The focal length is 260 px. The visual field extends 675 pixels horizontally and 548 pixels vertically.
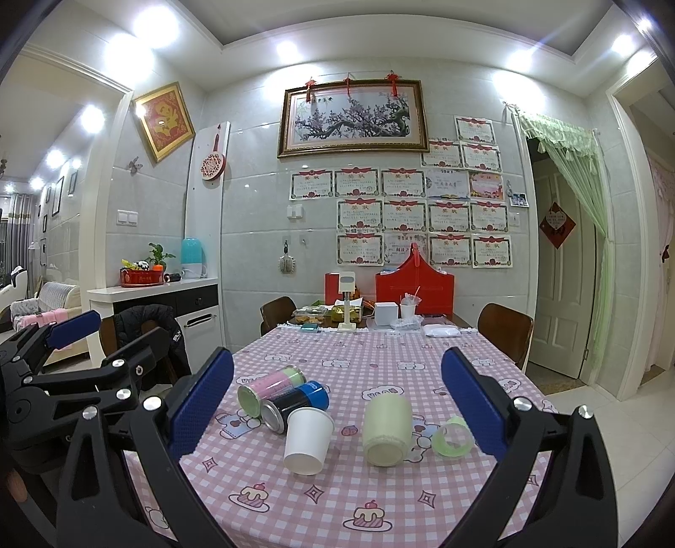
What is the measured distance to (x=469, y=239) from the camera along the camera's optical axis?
141.8cm

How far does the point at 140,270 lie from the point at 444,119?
2.05 m

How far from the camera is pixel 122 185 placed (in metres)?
1.11

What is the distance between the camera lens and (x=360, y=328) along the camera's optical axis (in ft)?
3.50

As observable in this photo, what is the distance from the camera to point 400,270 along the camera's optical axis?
1308 millimetres

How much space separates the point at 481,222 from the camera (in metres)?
1.40

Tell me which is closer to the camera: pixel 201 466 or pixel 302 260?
pixel 201 466

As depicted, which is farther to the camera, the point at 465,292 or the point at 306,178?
the point at 306,178

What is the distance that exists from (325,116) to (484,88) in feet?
4.01

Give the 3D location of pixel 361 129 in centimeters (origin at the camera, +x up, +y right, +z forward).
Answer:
(94.1, 16.9, 148.5)

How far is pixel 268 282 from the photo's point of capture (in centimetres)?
167.1

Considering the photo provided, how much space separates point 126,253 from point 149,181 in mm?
522

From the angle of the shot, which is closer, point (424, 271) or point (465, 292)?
point (424, 271)

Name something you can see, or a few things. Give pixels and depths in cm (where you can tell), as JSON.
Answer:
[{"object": "pale green cup", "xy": [387, 429], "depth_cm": 30.4}, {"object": "small green tape ring", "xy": [452, 436]}]

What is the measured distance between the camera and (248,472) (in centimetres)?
27.5

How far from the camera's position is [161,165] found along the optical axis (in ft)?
4.67

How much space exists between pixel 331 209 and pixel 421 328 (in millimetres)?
917

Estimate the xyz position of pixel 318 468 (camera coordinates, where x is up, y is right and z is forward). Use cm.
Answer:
(-25.8, -2.3, 27.7)
